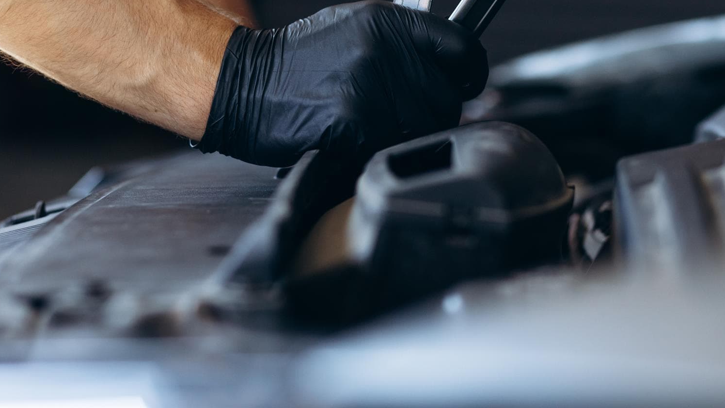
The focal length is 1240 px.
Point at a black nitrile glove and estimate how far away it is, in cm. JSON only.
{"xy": [342, 84], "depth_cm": 61.4}
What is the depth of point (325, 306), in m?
0.46
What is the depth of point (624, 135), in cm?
79.7
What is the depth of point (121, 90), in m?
0.65
